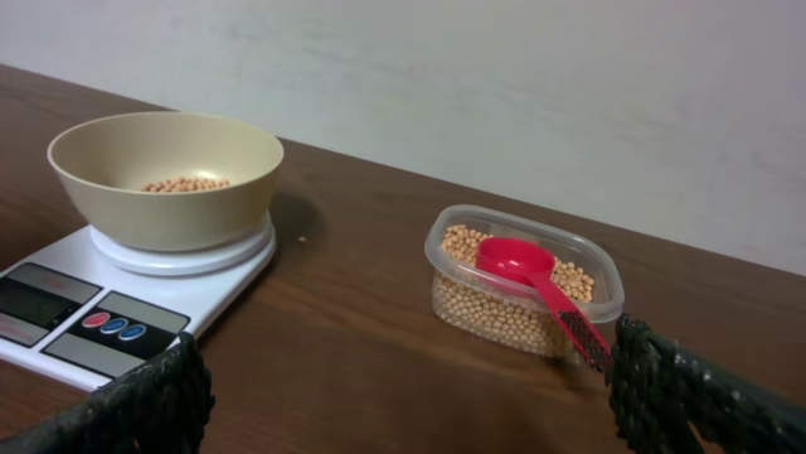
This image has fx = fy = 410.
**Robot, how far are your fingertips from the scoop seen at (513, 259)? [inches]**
around 11.0 in

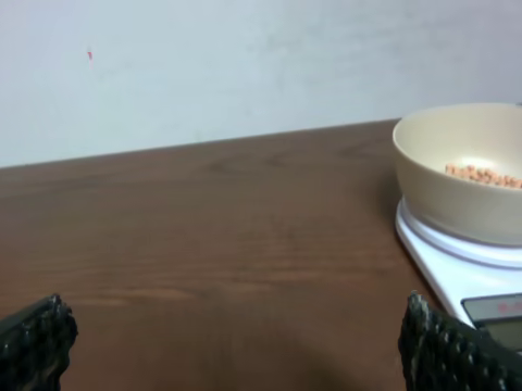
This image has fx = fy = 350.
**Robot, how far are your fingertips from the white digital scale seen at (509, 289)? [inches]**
around 10.1 in

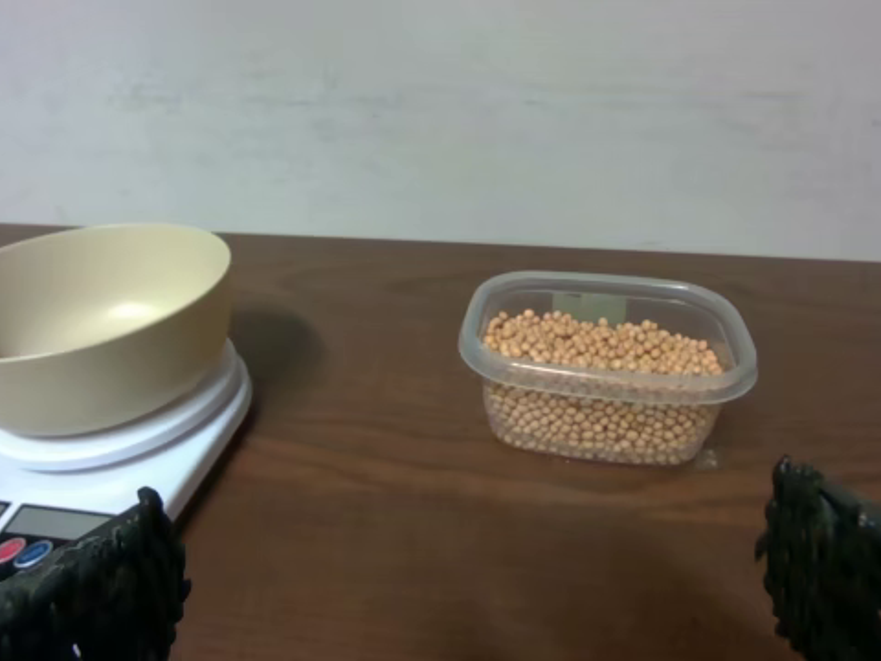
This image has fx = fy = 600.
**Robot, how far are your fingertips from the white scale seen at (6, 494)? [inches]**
around 12.3 in

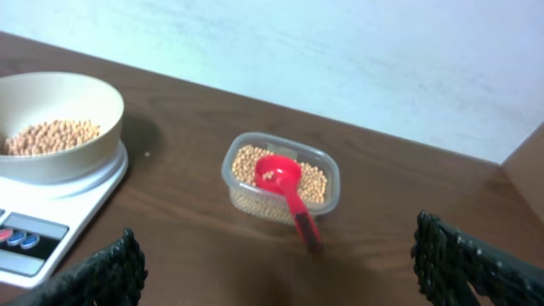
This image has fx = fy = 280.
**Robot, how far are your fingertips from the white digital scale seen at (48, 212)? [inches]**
around 13.2 in

